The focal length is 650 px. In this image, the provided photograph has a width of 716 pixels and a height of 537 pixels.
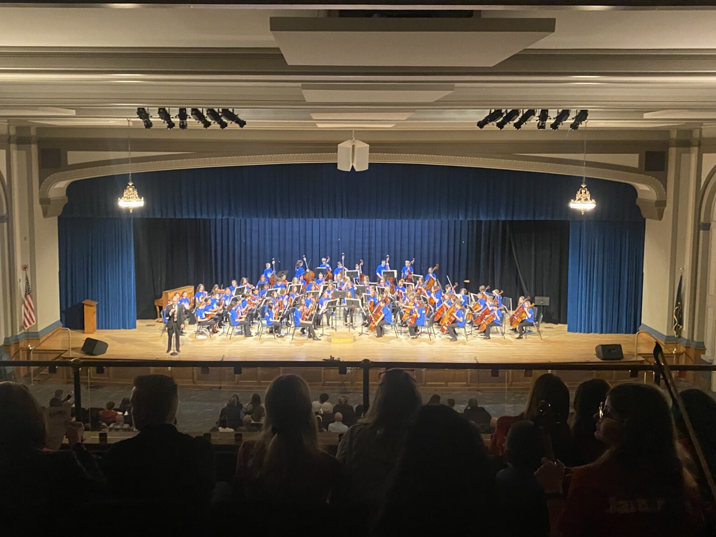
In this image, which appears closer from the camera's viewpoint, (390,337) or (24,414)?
(24,414)

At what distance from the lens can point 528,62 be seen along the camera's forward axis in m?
3.53

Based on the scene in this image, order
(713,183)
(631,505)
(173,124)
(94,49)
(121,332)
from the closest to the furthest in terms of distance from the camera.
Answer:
(631,505) → (94,49) → (173,124) → (713,183) → (121,332)

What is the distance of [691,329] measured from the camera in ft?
31.0

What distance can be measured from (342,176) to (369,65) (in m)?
8.31

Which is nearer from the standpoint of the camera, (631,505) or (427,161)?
(631,505)

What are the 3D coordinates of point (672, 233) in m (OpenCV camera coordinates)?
(4.65, -0.52, 9.83)

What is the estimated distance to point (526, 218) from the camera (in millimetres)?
11207

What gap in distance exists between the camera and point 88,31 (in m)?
2.92

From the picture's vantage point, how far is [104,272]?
11.5 metres

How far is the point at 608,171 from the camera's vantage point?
32.6 feet

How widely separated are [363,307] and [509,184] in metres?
3.26

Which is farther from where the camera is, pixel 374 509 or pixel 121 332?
pixel 121 332

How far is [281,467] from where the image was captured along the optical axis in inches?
86.7

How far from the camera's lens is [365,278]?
39.4 feet

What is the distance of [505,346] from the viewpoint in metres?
10.3

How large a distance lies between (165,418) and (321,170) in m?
9.17

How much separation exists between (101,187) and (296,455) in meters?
9.42

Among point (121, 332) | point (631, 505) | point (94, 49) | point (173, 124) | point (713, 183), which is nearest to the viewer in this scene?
point (631, 505)

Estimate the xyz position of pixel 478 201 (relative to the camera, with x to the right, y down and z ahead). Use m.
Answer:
(2.07, -1.16, 11.22)

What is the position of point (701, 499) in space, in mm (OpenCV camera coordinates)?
(1157, 777, 2280)

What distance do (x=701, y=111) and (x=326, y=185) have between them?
20.6ft

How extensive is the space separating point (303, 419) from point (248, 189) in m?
9.18
